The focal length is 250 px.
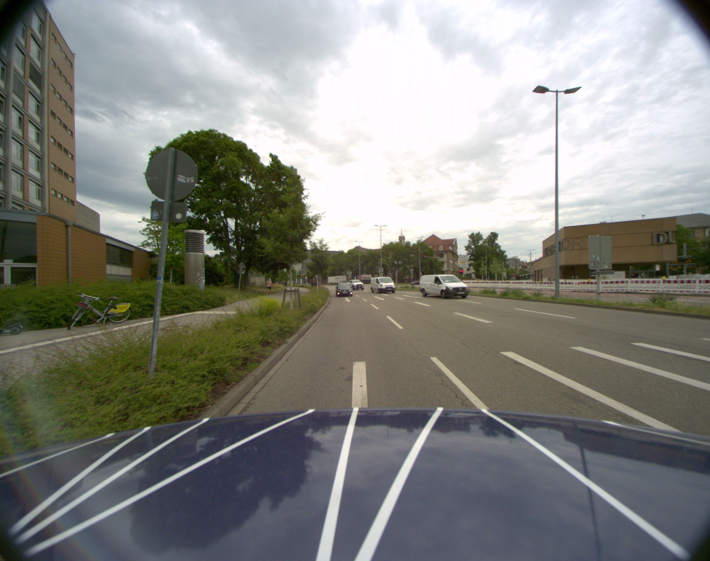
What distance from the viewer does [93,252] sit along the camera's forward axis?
16865 mm

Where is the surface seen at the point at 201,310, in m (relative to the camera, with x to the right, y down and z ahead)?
(-7.74, 1.36, 12.47)

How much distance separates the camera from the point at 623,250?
92.2ft

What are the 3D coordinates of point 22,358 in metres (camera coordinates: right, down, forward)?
(-6.92, 1.57, 5.17)

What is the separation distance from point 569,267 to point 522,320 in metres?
32.8

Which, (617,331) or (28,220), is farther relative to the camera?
(28,220)

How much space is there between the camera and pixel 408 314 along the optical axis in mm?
11937

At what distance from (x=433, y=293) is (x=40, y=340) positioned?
20.1m

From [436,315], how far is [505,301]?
7.91 meters

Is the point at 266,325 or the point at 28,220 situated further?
the point at 28,220

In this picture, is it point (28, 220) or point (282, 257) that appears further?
point (28, 220)

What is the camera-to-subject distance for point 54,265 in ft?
43.5

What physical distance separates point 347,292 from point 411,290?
424 inches

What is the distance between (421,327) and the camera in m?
8.72

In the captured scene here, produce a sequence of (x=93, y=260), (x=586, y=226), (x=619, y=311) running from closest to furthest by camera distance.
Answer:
(x=619, y=311)
(x=93, y=260)
(x=586, y=226)

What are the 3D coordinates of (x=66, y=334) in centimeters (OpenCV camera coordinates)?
(-870, 153, 747)

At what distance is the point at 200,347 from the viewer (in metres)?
3.70

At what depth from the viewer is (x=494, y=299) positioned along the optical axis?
17.8 meters

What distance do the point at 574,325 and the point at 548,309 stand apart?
4.36 metres

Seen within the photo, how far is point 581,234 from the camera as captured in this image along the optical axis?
1171 inches

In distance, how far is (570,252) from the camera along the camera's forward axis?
3023 cm

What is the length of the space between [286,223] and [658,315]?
13862mm

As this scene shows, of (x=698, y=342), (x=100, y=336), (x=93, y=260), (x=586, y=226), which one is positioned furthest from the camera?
(x=586, y=226)
